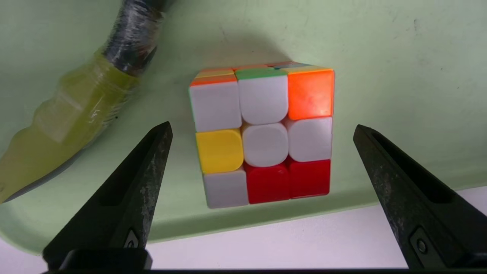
Measured across, the puzzle cube comes to 0.018m.
The estimated distance from the puzzle cube at (263, 133) to the brush at (72, 113) is 0.089m.
Along the camera's viewing axis, the brush is 0.112m out.
The puzzle cube has a depth from the camera of 0.096m.
